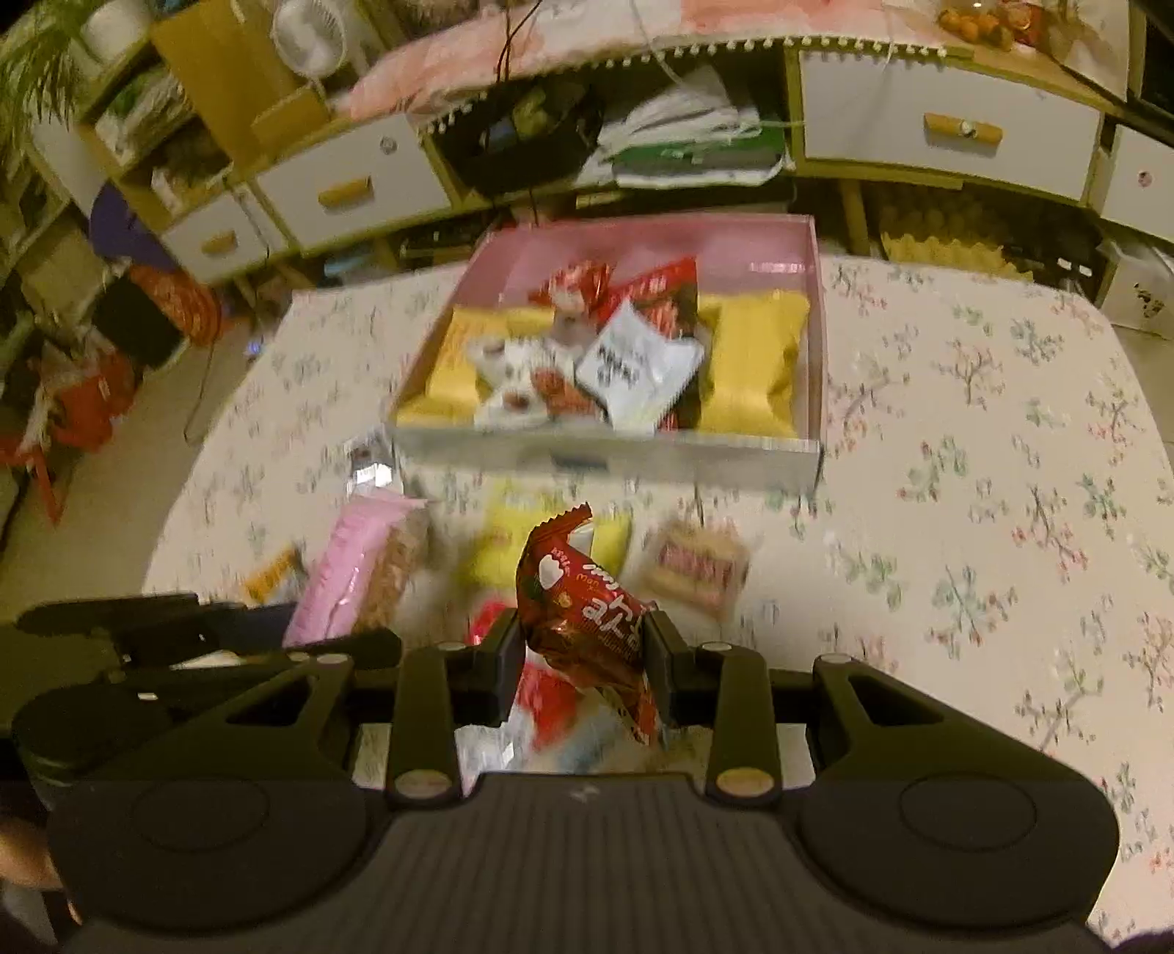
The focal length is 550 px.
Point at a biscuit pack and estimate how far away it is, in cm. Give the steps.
Position in the image: (698, 566)
Opposite edges: (645, 546), (744, 582)
Span in the image = sqrt((744 - 645)^2 + (582 - 546)^2) = 105 px
Actual span: about 4.9 cm
Depth = focal length * actual span / span in the image = 550 * 4.9 / 105 = 25.7 cm
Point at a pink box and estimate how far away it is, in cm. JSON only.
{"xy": [610, 456], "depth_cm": 28.0}
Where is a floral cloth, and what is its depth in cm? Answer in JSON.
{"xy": [991, 514], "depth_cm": 23.2}
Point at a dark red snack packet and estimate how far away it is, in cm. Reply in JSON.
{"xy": [580, 610], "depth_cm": 13.6}
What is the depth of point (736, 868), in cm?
4.2
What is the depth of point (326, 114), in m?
0.69
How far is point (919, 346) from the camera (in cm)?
29.5
